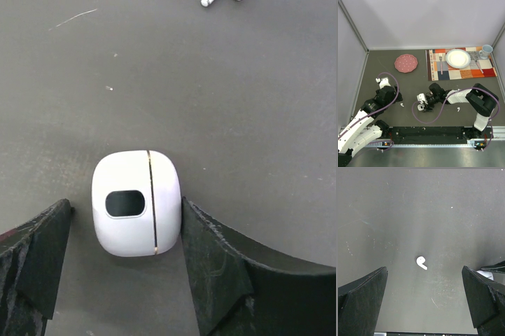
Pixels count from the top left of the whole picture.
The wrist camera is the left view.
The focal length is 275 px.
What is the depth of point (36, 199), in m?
0.153
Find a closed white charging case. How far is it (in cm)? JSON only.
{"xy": [135, 203], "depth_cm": 13.0}
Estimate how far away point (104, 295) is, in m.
0.148
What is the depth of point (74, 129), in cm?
15.8
